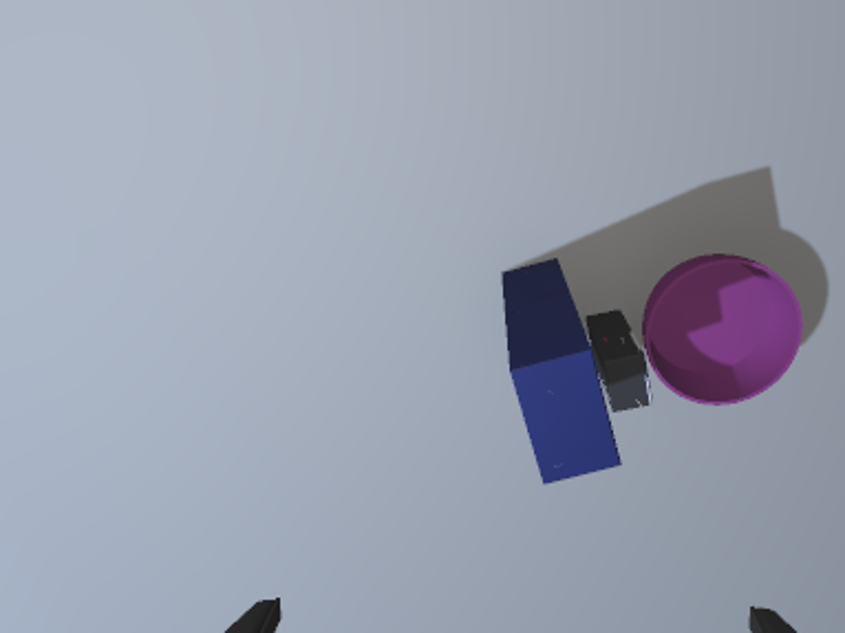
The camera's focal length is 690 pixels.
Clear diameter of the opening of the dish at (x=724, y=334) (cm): 9
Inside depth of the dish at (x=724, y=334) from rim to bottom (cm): 3
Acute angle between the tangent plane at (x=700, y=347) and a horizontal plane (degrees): 0
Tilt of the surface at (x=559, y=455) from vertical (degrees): 90
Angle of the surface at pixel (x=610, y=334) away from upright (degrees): 0
